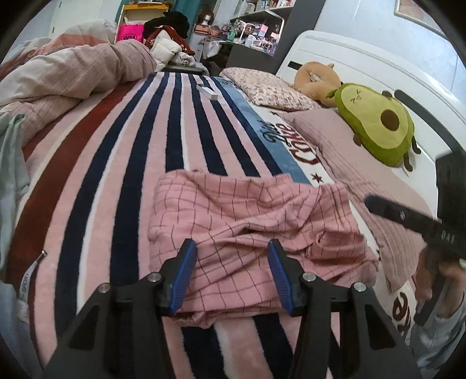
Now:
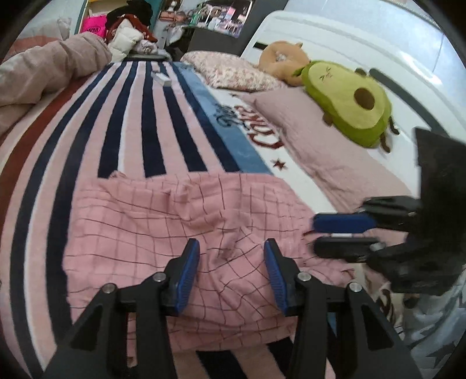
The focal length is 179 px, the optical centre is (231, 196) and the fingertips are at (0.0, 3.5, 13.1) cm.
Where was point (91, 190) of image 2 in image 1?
[175, 179]
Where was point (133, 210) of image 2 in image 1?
[220, 196]
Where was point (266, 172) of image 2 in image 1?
[308, 183]
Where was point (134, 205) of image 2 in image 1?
[221, 193]
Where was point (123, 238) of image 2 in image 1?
[215, 216]
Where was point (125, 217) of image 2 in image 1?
[211, 202]
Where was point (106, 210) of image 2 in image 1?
[195, 194]
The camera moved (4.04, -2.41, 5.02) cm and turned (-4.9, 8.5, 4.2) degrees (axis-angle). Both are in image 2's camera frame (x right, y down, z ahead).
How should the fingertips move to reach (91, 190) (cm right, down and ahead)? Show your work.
Same point in image 1: (175, 179)
Lens distortion: too large to triangulate
Estimated depth ≈ 12.9 cm
Right of the camera ≈ -13.1 cm
Down from the camera ≈ -0.5 cm
From the fingertips = (right, down, depth) - fingertips = (-13.1, -0.5, 12.9) - (0.0, 3.5, 13.1) = (-13.1, -4.0, -0.2) cm
Between the fingers? no
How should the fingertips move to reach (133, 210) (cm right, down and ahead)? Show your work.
Same point in image 1: (220, 196)
Lens distortion: too large to triangulate
Estimated depth ≈ 13.5 cm
Right of the camera ≈ -8.3 cm
Down from the camera ≈ 1.2 cm
From the fingertips = (right, down, depth) - fingertips = (-8.3, 1.2, 13.5) - (0.0, 3.5, 13.1) = (-8.3, -2.3, 0.4) cm
Between the fingers? no
